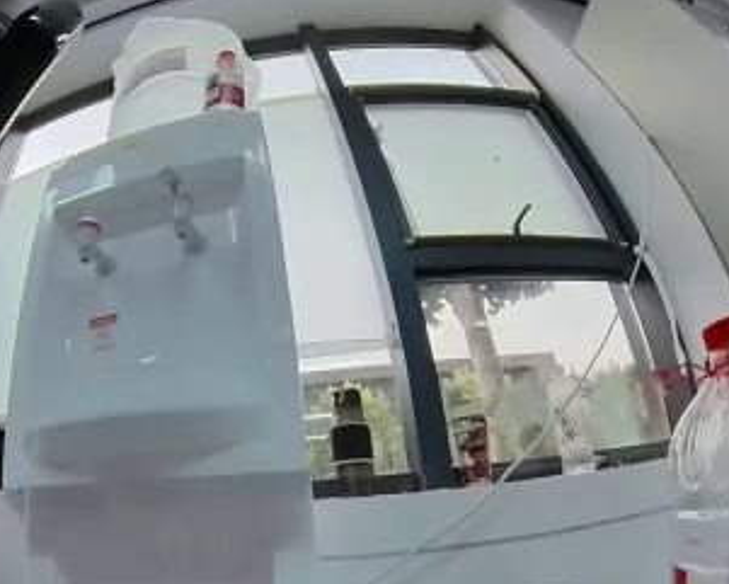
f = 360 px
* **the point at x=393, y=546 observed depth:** 491 mm
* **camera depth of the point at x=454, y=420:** 846 mm
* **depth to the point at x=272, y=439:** 252 mm
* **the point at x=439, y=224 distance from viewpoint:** 1257 mm
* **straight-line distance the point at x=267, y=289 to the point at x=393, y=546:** 443 mm
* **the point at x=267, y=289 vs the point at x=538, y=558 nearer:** the point at x=267, y=289
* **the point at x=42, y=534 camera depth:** 198 mm
